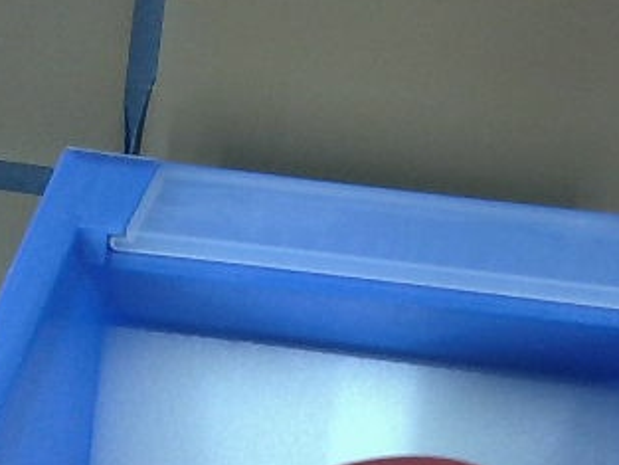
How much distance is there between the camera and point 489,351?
0.270 m

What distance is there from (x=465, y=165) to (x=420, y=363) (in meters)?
0.072

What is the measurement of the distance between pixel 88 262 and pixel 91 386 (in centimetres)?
4.7

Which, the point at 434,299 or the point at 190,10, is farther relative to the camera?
the point at 190,10

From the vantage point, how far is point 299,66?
0.316 m

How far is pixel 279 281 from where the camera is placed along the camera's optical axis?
248mm

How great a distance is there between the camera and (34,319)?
0.723 feet

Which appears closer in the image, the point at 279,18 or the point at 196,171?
the point at 196,171

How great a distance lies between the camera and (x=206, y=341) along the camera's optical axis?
282mm

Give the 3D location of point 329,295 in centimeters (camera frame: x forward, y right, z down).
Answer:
(25.1, 0.5, 1.7)

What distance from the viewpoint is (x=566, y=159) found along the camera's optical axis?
0.312m

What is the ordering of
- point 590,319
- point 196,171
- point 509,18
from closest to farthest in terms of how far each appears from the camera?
1. point 590,319
2. point 196,171
3. point 509,18

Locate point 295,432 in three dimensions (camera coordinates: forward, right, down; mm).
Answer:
(279, -4, 61)

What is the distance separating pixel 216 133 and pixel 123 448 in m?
0.109

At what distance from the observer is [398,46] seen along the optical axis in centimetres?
31.6

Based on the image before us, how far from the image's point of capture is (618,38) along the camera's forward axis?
1.030ft

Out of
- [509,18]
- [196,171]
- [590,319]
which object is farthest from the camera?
[509,18]

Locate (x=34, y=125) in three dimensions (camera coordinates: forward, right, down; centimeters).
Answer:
(31.7, -9.3, -3.6)

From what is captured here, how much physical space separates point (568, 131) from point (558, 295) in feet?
0.288

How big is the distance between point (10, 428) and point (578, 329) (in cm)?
14.8

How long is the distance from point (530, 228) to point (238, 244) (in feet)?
0.270

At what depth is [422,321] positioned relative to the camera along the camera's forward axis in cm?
25.7
